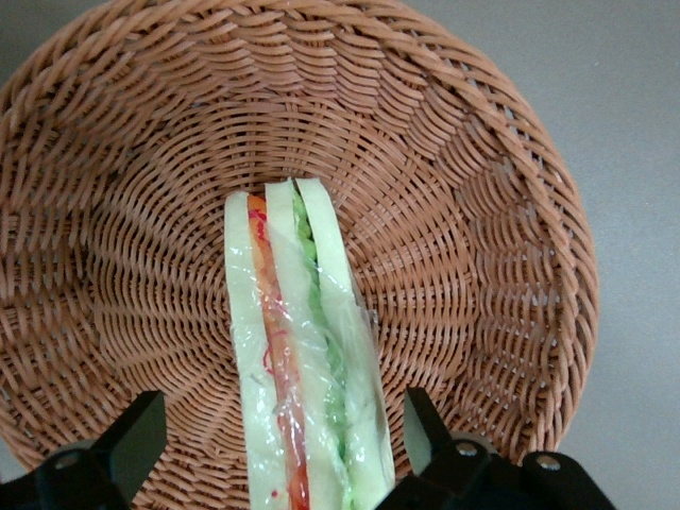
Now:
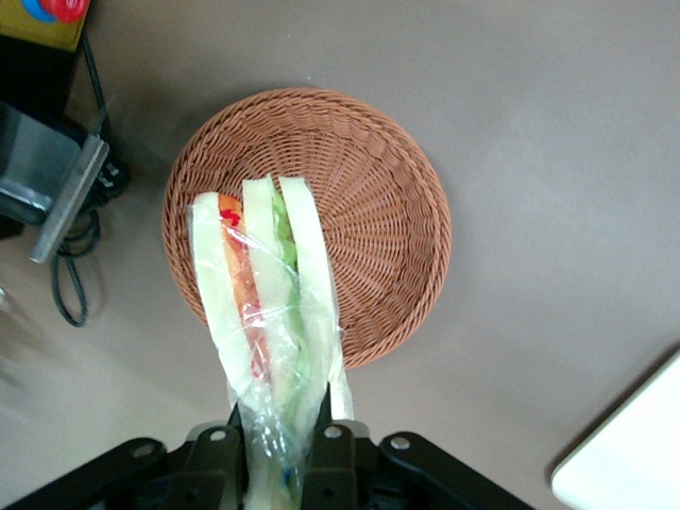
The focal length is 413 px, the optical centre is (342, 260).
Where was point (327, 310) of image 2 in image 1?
moved
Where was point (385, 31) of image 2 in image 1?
out of view
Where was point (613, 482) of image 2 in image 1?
out of view
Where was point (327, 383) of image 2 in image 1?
moved
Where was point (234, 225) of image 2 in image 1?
moved
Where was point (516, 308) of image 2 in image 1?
[667, 457]
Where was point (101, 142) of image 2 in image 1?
out of view
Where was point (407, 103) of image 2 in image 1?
[490, 52]
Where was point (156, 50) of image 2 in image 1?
out of view
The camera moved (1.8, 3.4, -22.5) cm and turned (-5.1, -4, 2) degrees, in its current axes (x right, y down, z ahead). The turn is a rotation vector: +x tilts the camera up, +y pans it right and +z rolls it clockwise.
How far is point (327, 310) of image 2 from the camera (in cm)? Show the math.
In image 1: it moved, so can't triangulate
Depth by eye: about 13.9 cm
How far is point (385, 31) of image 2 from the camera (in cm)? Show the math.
In image 1: out of view, so can't triangulate
Depth by eye: about 39.3 cm
